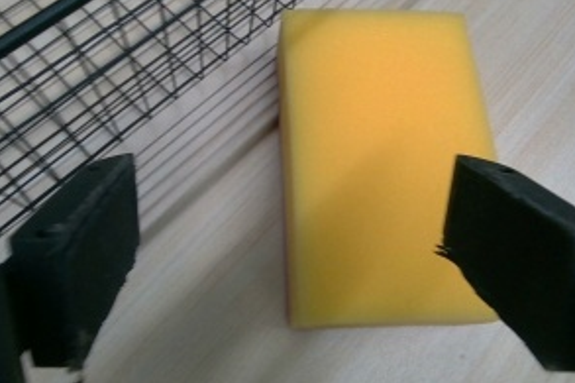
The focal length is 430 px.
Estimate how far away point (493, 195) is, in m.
0.079
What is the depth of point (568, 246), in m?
0.062
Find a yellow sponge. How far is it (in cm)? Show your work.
Position in the image: (383, 112)
Endpoints: (383, 12), (392, 322)
Span in the image = sqrt((392 - 383)^2 + (322 - 12)^2) = 310 px
Real span ≈ 10.7 cm
Depth = focal length * real span / span in the image = 430 * 10.7 / 310 = 14.8 cm
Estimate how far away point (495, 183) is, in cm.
7.9
